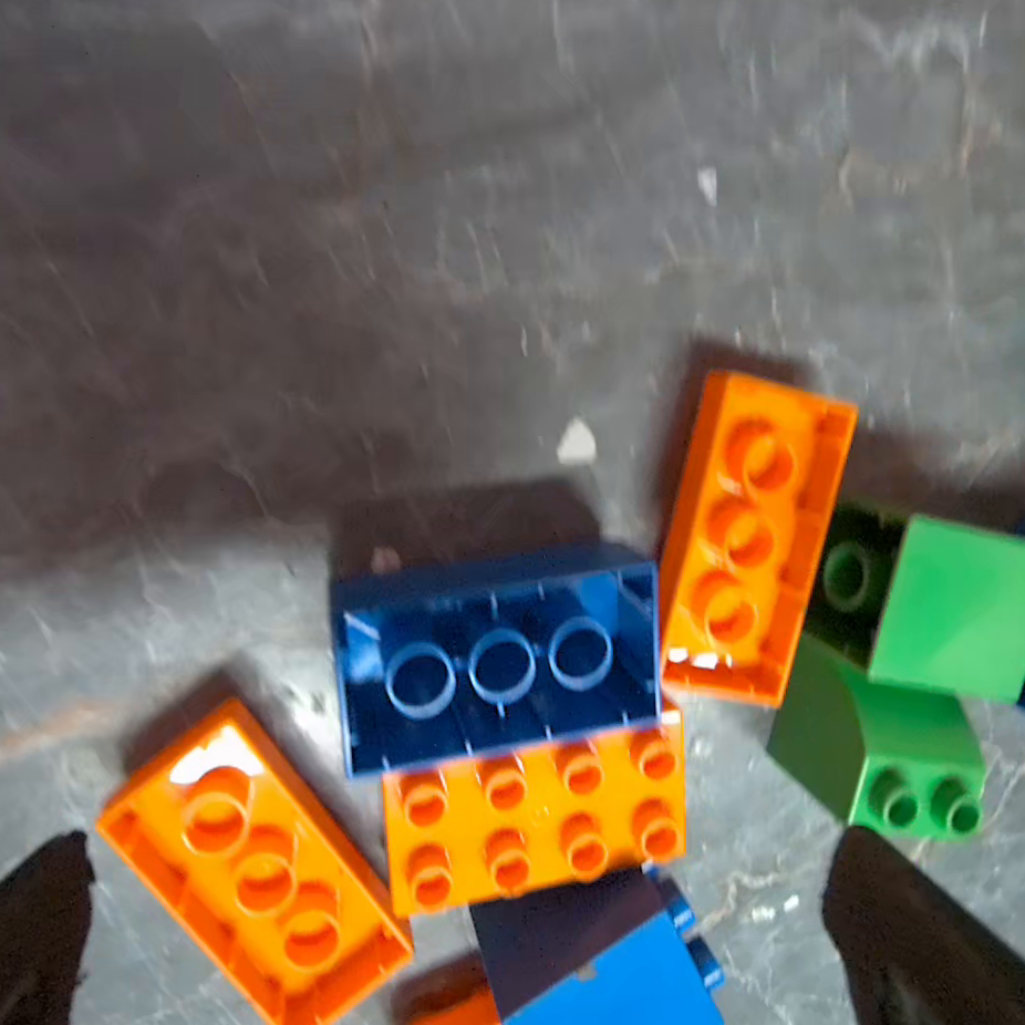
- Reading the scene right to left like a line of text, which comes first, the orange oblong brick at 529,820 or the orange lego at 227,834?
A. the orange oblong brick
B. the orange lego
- A
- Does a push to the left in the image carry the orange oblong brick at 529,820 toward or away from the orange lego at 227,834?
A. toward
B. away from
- A
